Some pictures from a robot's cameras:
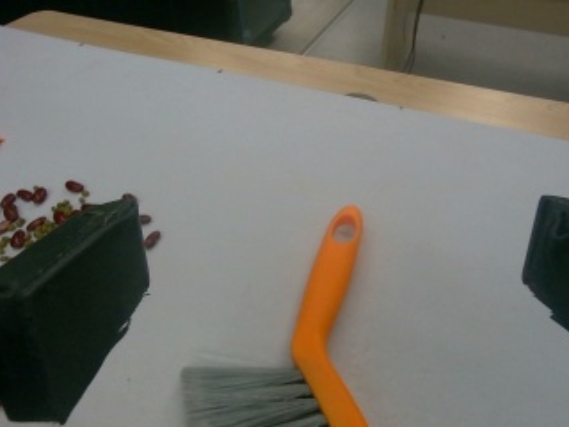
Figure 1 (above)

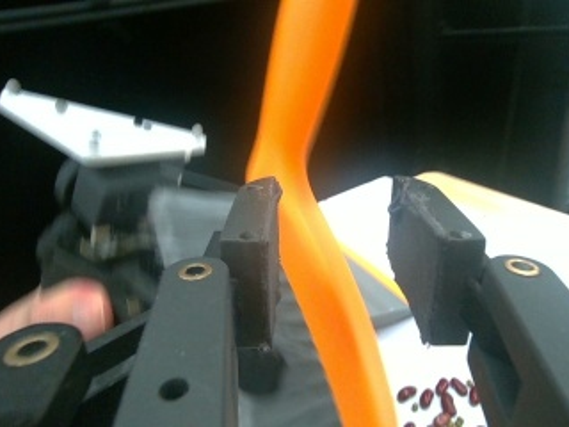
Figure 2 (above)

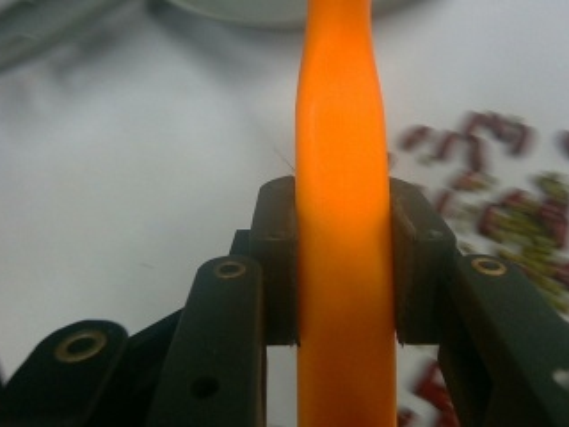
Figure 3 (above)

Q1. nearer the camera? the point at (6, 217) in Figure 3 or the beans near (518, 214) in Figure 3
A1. beans near (518, 214) in Figure 3

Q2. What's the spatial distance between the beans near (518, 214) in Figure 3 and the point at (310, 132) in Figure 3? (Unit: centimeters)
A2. 14.2

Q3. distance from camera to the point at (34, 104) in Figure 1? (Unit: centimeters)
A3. 40.7

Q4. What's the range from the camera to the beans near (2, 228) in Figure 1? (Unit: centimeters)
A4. 29.1

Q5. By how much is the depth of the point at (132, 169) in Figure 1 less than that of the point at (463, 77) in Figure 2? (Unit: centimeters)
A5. 97.2

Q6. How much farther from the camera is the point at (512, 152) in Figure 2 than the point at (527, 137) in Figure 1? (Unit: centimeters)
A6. 104.9

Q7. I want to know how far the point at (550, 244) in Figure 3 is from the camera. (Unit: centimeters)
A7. 16.9

